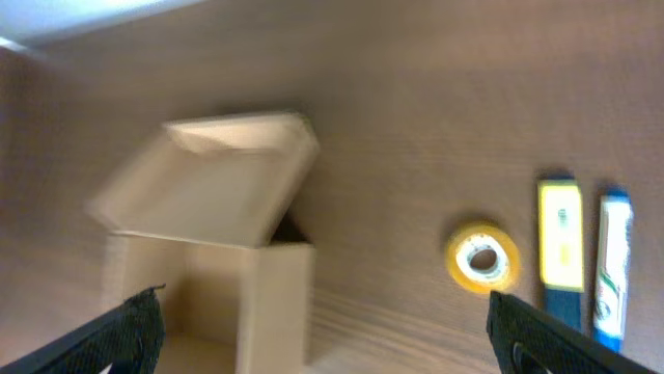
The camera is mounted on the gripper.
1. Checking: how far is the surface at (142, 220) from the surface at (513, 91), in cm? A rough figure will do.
39 cm.
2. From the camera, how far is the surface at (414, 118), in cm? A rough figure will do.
33 cm.
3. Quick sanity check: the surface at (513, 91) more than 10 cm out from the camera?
Yes.
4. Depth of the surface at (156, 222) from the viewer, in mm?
356 mm.
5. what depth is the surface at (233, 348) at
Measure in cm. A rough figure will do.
40 cm.
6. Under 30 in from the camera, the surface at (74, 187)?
Yes.
